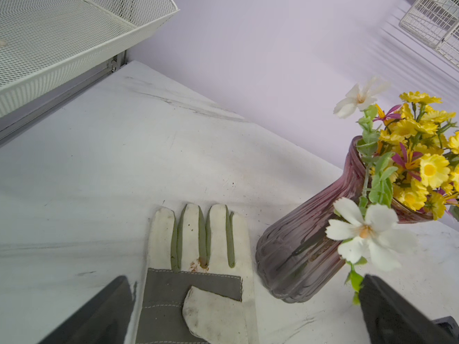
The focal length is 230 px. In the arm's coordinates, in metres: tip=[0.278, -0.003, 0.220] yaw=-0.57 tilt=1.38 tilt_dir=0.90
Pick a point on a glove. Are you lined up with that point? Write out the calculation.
Glove: pixel (200, 240)
Spot straight below the gripper: below the picture
Gap right in the picture ≈ 0.023 m
Gap up in the picture ≈ 0.142 m
Picture right, in the arm's axes = (cos(yaw), sin(yaw)) = (cos(-0.57), sin(-0.57)) = (0.842, -0.540)
Picture up, in the arm's axes = (-sin(yaw), cos(yaw)) = (0.540, 0.842)
Move = gap right × picture right + gap up × picture up = 0.023 × (0.842, -0.540) + 0.142 × (0.540, 0.842) = (0.096, 0.107) m
New position = tip + move = (0.278, -0.003) + (0.096, 0.107) = (0.374, 0.104) m
Distance to move = √(0.096² + 0.107²) = 0.144 m
Lined up (within 0.02 m)? 0.144 ≥ 0.02, so no
